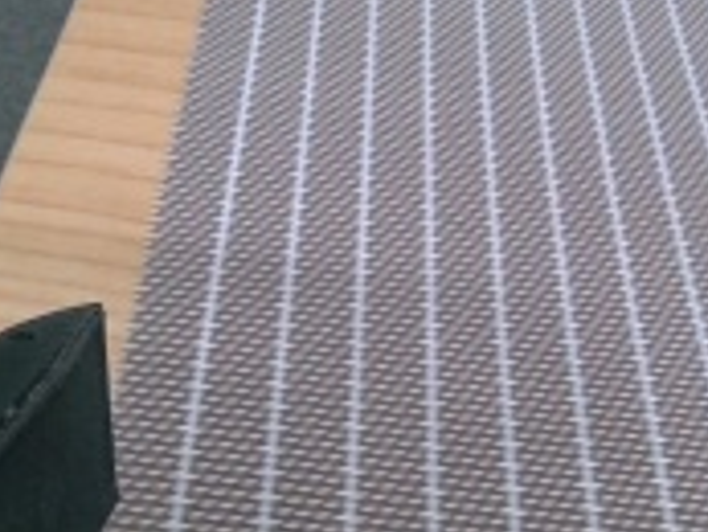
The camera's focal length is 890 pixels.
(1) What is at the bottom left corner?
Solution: A dark gripper finger
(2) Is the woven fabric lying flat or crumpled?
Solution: Lying flat
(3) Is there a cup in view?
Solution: No
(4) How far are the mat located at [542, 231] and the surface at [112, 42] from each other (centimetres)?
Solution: 9.7
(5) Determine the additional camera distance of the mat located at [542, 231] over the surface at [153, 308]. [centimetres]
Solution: 2.5
